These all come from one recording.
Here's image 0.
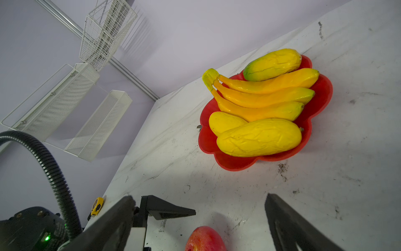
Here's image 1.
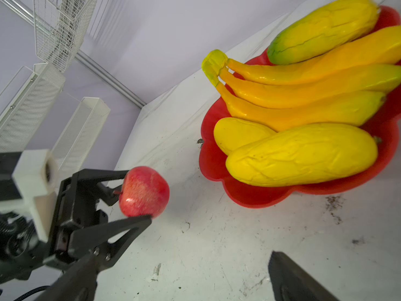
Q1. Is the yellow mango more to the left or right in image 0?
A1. right

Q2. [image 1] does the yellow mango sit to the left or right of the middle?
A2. right

